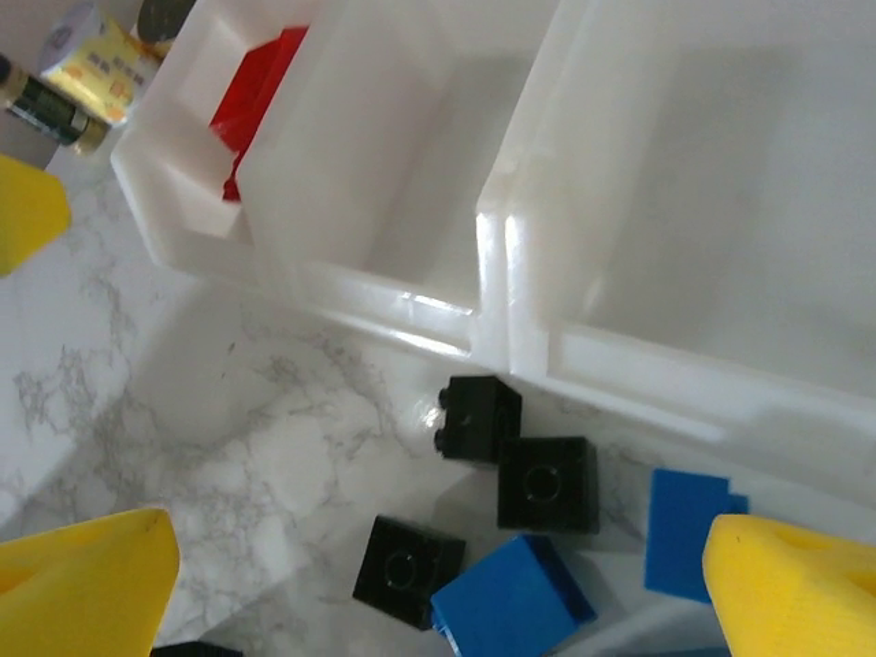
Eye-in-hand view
Suppose the blue plastic brick @ (515, 605) stays put and the blue lego @ (689, 500) is blown toward it. Would the blue lego @ (689, 500) drift to the right in the photo?
A) yes B) no
B)

Put a dot at the midpoint of the marble and the blue plastic brick @ (515, 605): is the blue plastic brick @ (515, 605) to the dot's left or right?
A) left B) right
B)

To put a marker next to the marble on the side nearest the blue lego @ (689, 500), should it go on the left or right of the marble in the photo?
A) left B) right
B)

Using a depth slice that isolates whichever of the blue lego @ (689, 500) and the marble is nearer, would the slice contain the marble?
A) no B) yes
A)

Moving the blue lego @ (689, 500) and the marble only sideways so that one eclipses the other as seen from the camera, which gets eclipsed, the blue lego @ (689, 500) or the marble?
A) the blue lego B) the marble
B)

